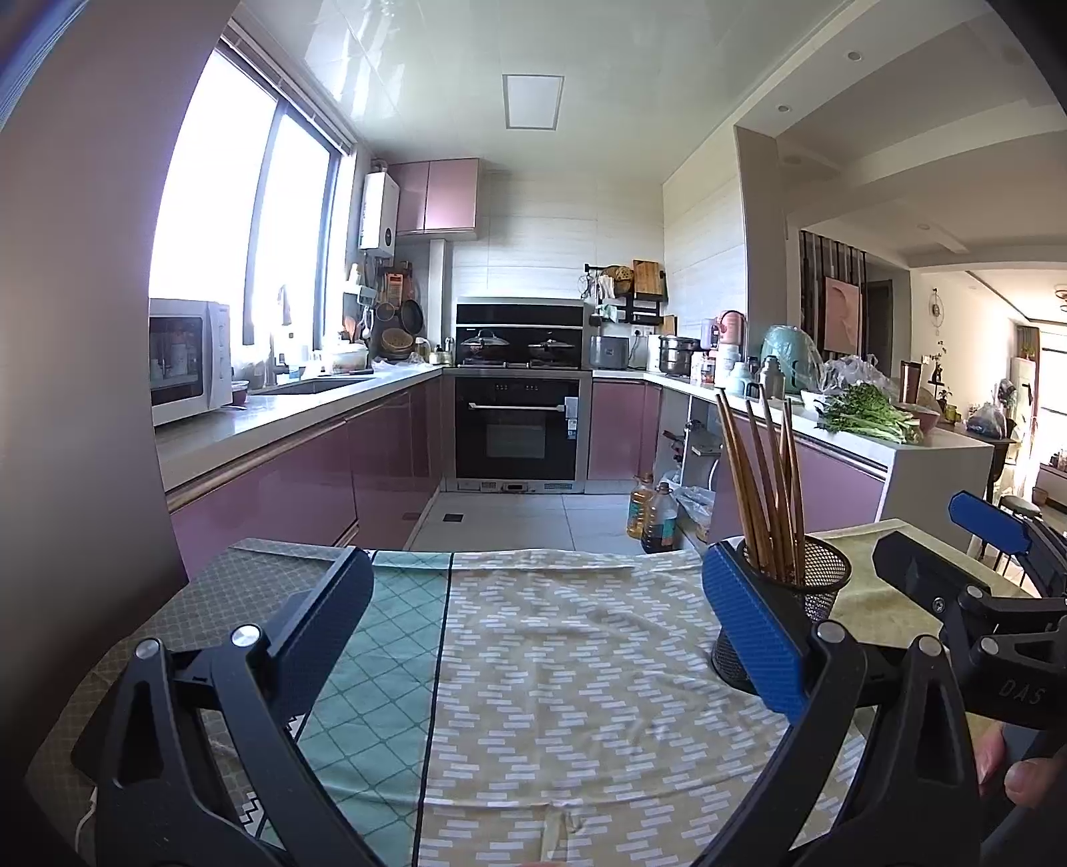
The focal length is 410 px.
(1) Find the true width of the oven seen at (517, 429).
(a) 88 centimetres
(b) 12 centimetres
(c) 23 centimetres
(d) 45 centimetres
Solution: a
